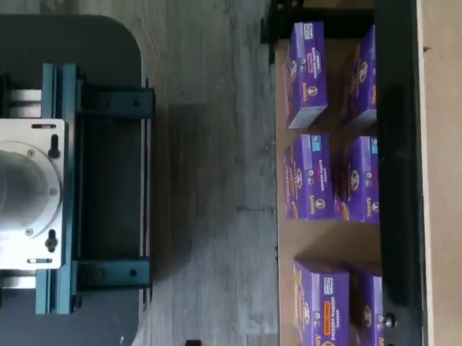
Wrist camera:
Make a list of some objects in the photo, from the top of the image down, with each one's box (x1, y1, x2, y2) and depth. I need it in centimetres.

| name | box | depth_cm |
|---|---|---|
| purple snack box | [283, 22, 328, 128] | 71.2 |
| purple snack box | [341, 26, 377, 129] | 77.5 |
| teal metal frame | [35, 63, 155, 314] | 57.5 |
| metal robot base plate | [0, 119, 66, 270] | 55.1 |
| purple snack box | [284, 133, 334, 220] | 69.8 |
| purple snack box | [346, 136, 379, 223] | 69.7 |
| purple snack box | [293, 260, 349, 346] | 68.0 |
| purple snack box | [350, 264, 385, 346] | 72.3 |

